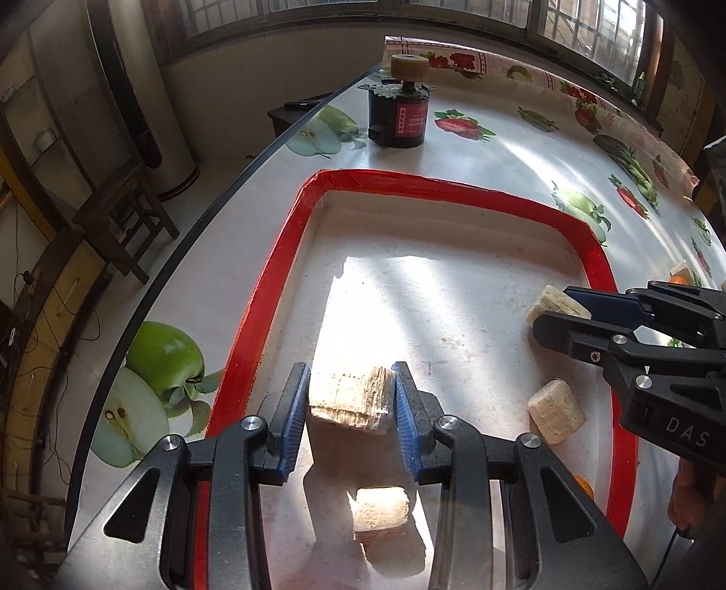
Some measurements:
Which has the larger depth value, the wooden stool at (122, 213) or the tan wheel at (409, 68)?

the wooden stool

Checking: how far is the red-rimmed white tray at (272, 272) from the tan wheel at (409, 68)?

roughly 20.7 centimeters

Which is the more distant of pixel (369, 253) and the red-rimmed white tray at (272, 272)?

pixel (369, 253)

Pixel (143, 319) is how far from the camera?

roughly 12.5 centimeters

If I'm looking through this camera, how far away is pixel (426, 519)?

roughly 9.2 centimeters

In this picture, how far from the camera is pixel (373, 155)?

roughly 23.1 centimeters

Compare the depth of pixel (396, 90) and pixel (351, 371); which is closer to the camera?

pixel (351, 371)

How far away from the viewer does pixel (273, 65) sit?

roughly 100.3 centimeters

